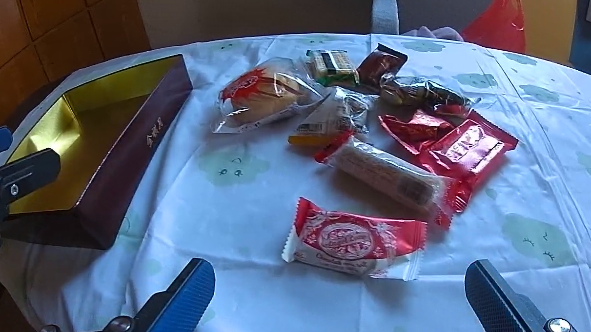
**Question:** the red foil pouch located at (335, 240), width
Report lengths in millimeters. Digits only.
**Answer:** 40

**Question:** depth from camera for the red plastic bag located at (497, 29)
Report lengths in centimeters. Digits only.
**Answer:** 61.5

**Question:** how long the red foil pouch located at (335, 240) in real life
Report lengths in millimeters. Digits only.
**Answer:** 89

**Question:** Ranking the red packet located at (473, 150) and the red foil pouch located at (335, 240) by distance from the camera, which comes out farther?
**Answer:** red packet

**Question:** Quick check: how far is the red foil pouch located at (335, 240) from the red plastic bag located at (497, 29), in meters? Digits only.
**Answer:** 0.710

